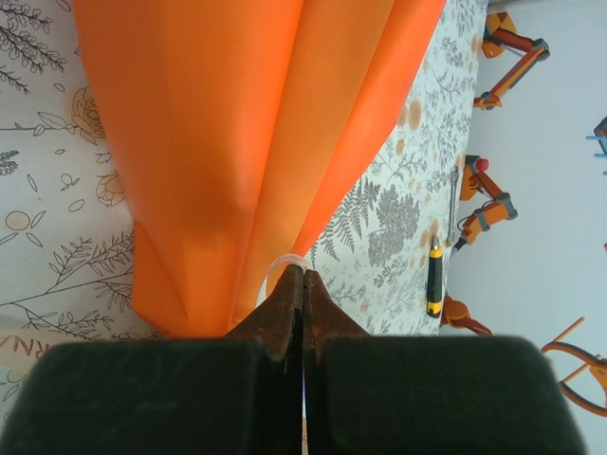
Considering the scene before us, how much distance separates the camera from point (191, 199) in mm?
153

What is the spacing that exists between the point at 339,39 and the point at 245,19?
0.040 m

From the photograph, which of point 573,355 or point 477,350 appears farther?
point 573,355

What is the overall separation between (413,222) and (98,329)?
44.7cm

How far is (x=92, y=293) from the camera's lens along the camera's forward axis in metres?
0.202

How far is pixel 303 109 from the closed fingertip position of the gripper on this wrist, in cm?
6.7

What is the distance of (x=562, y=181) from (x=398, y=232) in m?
0.384

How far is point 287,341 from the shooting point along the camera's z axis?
3.01 inches

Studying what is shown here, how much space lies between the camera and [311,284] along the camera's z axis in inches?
4.77

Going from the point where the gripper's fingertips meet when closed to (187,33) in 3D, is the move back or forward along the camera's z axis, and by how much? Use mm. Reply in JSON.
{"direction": "back", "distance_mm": 31}

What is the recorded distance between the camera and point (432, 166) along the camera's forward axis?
1.853 ft

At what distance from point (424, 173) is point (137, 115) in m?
0.474

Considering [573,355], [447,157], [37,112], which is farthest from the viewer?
[573,355]

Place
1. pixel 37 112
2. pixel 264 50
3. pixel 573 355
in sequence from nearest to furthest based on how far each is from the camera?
pixel 264 50
pixel 37 112
pixel 573 355

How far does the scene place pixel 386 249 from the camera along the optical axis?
490 millimetres

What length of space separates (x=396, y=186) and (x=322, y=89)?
35.1 cm

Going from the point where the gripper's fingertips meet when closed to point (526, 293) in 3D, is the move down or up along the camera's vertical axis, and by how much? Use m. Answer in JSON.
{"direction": "down", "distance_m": 0.108}

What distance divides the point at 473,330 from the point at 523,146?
1.261 ft

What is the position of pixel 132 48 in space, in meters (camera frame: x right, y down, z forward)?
(-0.059, -0.063, 0.129)

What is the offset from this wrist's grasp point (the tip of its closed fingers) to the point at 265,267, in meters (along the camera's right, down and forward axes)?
(-0.018, 0.001, 0.035)

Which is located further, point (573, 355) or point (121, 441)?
point (573, 355)

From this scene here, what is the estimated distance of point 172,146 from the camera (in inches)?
5.55

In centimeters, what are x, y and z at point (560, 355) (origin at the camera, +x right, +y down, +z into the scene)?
(48.7, 23.9, 68.8)

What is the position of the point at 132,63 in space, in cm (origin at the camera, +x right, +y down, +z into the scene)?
(-6.0, -5.9, 13.2)

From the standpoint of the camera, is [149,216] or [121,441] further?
[149,216]

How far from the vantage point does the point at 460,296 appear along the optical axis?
0.791m

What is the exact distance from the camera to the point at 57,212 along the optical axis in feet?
0.597
